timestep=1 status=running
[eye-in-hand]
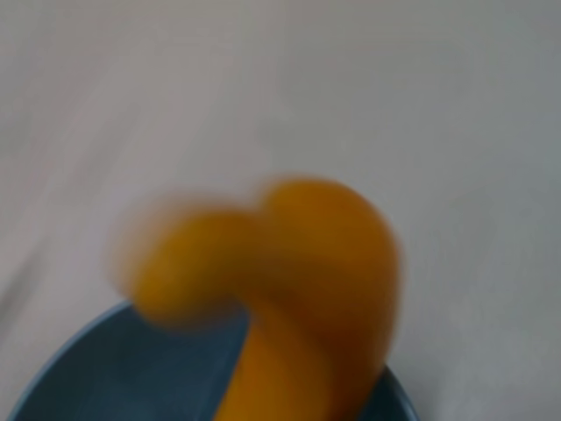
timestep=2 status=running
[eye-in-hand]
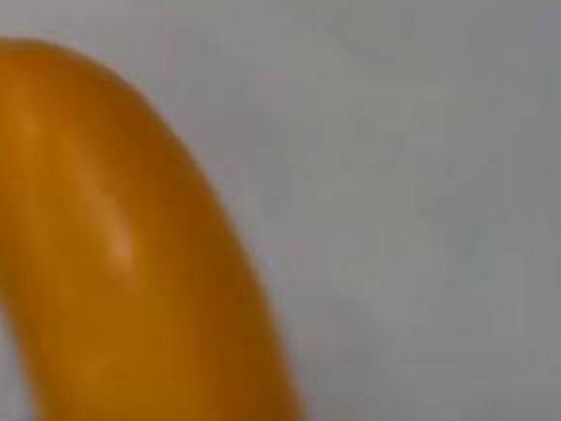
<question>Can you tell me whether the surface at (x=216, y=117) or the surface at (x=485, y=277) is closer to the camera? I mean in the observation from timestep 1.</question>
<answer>The surface at (x=485, y=277)</answer>
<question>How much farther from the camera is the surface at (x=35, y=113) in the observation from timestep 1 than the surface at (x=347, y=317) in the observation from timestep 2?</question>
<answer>94 mm</answer>
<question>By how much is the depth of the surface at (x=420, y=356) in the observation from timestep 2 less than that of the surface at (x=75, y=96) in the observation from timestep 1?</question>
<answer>99 mm</answer>
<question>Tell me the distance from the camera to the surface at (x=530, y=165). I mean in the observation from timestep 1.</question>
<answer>264 mm</answer>
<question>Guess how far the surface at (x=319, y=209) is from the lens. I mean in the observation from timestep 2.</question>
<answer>294 mm</answer>
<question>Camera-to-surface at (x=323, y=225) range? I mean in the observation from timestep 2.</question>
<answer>292 mm</answer>
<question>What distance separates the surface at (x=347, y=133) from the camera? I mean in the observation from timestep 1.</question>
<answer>299 mm</answer>
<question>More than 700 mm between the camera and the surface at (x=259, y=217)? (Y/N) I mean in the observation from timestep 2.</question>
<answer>N</answer>
